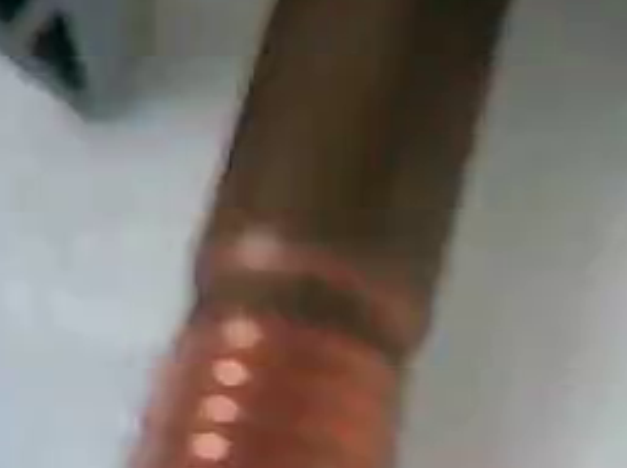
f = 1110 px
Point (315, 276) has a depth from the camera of 8.5 centimetres.
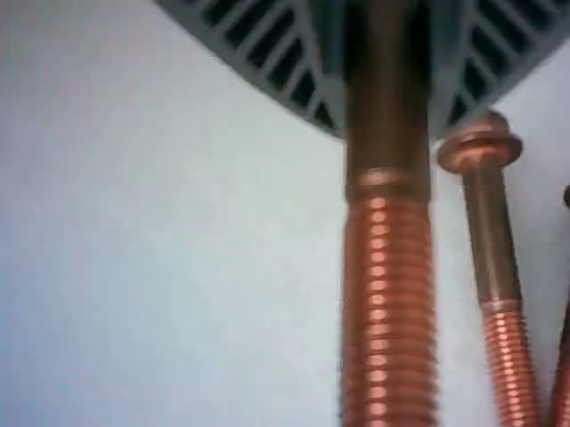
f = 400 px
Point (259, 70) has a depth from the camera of 7.7 centimetres.
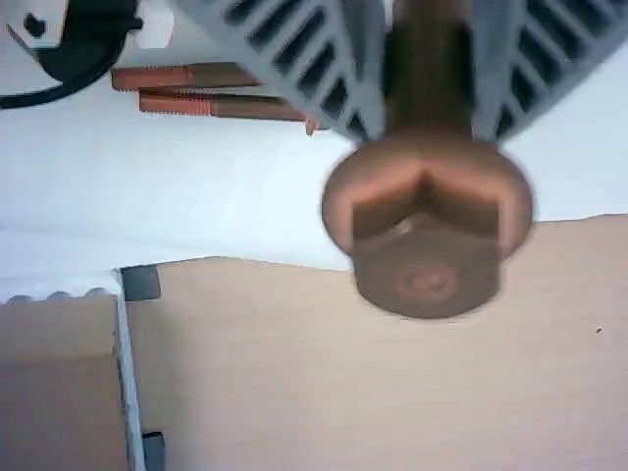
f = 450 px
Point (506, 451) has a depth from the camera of 29.7 centimetres.
